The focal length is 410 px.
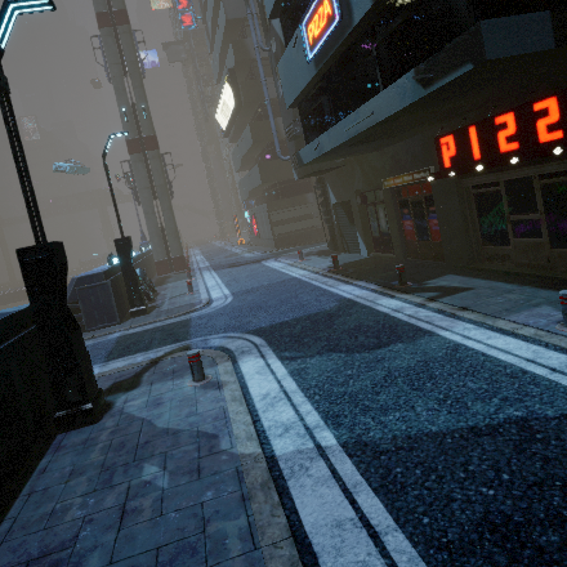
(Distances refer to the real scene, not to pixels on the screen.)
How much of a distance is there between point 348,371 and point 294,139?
1362 cm

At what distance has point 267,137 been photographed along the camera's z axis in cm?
2968

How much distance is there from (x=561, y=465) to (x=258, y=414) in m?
3.54

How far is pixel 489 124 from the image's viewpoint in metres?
9.07

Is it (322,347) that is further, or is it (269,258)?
(269,258)

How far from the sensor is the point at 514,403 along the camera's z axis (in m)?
5.02

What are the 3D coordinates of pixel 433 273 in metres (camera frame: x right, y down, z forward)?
(4.25, -0.34, 12.04)

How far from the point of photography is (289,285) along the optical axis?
1528 centimetres

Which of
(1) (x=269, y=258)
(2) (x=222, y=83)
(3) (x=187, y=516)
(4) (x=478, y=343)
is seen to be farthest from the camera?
(2) (x=222, y=83)

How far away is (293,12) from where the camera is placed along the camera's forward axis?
38.4 feet

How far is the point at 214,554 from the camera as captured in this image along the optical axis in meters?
3.72

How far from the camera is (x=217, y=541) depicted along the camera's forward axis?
3.85 metres

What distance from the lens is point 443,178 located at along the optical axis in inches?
452

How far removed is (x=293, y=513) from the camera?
13.3 ft

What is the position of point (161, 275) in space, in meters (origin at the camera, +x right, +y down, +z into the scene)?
(-9.02, -0.72, 30.00)

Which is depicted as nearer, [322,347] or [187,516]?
[187,516]

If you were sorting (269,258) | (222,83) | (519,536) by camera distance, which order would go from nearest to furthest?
(519,536) → (269,258) → (222,83)

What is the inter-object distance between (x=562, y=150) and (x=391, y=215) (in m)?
7.70

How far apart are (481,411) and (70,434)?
5916 mm

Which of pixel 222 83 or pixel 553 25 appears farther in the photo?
pixel 222 83

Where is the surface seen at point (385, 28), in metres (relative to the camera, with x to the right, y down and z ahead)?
(1.93, -4.83, 7.48)

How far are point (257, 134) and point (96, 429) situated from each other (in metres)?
26.5

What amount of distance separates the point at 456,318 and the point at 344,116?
18.5 feet
